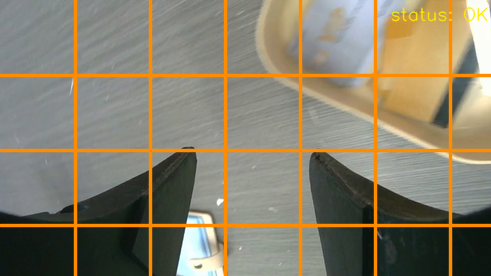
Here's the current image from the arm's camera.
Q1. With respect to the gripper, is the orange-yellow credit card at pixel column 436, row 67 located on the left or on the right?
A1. Right.

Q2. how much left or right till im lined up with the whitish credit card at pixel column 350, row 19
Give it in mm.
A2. Right: 74mm.

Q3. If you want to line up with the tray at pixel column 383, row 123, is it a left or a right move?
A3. Right.

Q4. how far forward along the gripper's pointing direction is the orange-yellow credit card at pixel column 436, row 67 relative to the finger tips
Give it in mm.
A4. 78mm.

